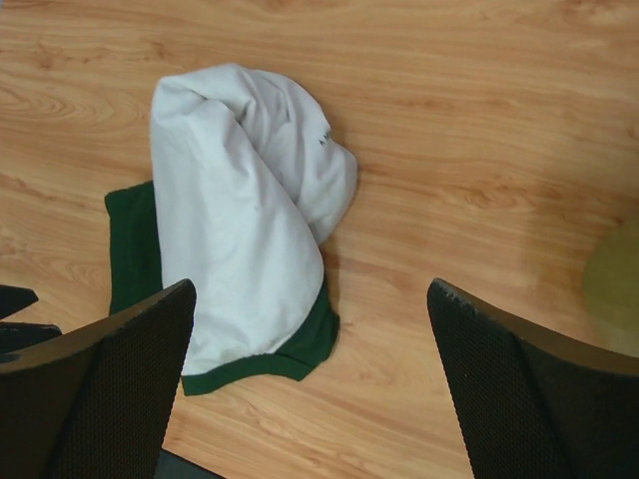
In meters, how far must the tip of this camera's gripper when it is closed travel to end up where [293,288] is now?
0.216

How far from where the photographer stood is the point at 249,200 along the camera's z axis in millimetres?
336

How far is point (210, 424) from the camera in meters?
0.435

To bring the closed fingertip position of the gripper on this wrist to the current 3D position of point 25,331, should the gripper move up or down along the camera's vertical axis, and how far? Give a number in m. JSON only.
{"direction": "down", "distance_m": 0.042}

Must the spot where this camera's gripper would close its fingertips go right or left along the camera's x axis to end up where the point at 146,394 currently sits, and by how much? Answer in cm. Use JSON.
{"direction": "left", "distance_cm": 4.5}

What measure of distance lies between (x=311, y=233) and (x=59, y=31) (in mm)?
465

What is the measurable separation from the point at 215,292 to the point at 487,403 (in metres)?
0.314

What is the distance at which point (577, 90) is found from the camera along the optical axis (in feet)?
1.139

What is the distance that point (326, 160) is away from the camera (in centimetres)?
36.8

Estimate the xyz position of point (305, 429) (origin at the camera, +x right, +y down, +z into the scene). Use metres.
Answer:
(-0.011, 0.202, 0.404)

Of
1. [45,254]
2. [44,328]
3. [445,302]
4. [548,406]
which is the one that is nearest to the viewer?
[548,406]

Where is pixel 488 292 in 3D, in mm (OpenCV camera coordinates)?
(163, 52, 361)

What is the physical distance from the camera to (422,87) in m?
0.385

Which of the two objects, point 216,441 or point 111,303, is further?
point 111,303

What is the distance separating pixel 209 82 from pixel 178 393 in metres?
0.343

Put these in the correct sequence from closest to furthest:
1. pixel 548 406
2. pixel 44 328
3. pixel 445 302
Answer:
pixel 548 406, pixel 445 302, pixel 44 328

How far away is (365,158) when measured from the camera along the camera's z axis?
398 millimetres

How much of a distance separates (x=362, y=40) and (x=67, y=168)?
0.408 metres

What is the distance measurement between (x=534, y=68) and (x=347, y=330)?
309mm

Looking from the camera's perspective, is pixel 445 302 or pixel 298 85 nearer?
pixel 445 302

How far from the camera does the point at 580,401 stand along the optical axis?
65mm

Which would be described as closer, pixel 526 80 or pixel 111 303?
pixel 526 80

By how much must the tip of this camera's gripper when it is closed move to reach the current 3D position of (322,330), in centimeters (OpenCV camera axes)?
(0.9, 7.2, 23.7)

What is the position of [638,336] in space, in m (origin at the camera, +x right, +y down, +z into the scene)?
(0.267, 0.082, 0.316)

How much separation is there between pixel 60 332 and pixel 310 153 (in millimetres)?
250

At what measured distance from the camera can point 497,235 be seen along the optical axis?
361mm

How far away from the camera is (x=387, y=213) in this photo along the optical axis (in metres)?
0.390
